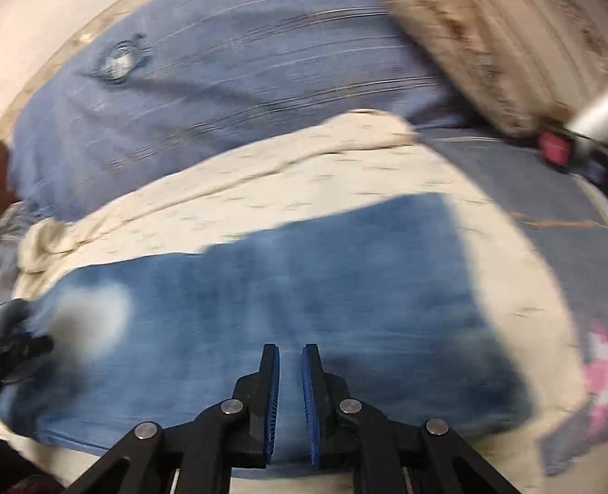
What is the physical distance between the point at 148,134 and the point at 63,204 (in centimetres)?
31.9

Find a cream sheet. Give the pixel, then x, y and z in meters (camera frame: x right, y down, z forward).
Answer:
(328, 183), at (0.024, -0.062, 0.270)

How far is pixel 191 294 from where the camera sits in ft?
0.693

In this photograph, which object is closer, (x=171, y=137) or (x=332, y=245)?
(x=332, y=245)

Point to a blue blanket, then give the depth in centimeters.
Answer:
(259, 69), 41.2 centimeters

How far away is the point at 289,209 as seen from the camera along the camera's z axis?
256mm

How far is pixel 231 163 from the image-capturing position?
1.288ft

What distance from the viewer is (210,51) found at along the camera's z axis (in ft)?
1.316

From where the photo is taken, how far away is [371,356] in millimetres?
140

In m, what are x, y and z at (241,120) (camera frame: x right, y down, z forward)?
(-0.105, -0.222, 0.447)

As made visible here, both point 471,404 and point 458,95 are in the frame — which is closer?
point 471,404

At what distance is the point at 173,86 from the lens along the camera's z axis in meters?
0.424

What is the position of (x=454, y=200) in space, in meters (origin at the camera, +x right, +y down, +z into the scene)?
(0.126, -0.041, 0.211)

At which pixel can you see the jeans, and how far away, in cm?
(282, 284), 19.5 cm

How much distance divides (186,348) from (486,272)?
209 mm

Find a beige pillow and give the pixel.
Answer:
[488, 37]

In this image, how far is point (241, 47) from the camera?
0.398 meters

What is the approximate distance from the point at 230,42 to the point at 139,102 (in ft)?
0.687

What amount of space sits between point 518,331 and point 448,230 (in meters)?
0.090

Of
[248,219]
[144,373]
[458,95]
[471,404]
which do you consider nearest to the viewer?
[471,404]

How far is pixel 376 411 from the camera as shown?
0.071m

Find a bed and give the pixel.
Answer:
(566, 192)
